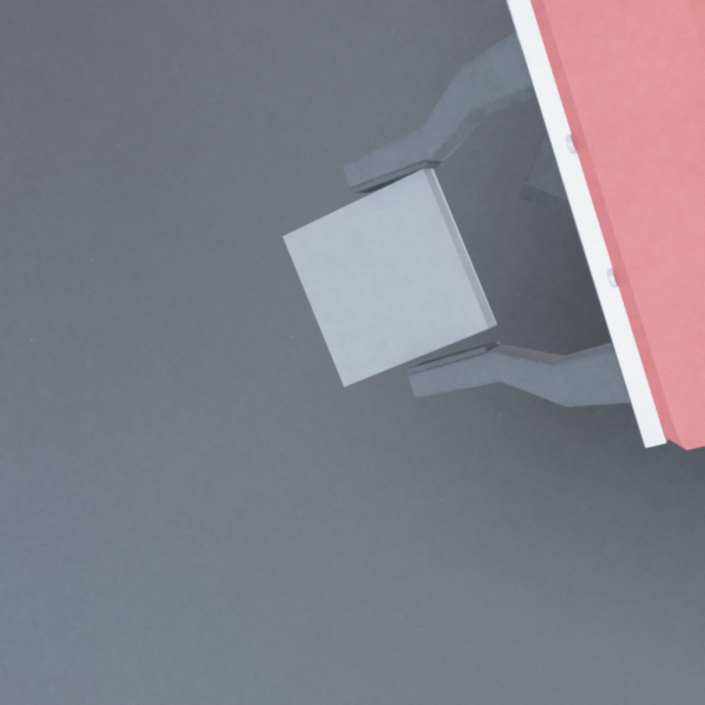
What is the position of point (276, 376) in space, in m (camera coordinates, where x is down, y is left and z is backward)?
(0.026, 0.085, -1.288)

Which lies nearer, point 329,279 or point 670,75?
point 670,75

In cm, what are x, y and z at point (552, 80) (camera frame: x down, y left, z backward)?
(-6.6, -4.9, -28.1)

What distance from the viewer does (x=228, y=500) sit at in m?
1.263

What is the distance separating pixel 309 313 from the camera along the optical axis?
4.268ft

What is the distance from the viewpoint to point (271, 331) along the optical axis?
129.8cm

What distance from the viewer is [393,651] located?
1229mm

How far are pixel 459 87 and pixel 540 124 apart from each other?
1.082 metres

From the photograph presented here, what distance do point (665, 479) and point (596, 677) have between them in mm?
225

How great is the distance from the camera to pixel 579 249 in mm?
1310

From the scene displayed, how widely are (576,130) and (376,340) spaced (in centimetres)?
8.0

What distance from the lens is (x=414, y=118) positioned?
1343 millimetres

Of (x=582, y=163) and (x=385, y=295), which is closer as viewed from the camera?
(x=582, y=163)

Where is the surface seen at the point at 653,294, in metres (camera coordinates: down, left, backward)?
(-0.014, -0.071, -0.273)

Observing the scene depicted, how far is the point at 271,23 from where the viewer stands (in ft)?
4.490

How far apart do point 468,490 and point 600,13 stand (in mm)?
1020

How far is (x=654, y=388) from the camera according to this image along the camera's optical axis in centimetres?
27.8

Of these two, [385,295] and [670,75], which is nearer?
[670,75]

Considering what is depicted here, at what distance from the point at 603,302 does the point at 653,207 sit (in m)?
0.027

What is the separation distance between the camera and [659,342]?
0.900 feet

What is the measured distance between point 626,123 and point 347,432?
1.017 m
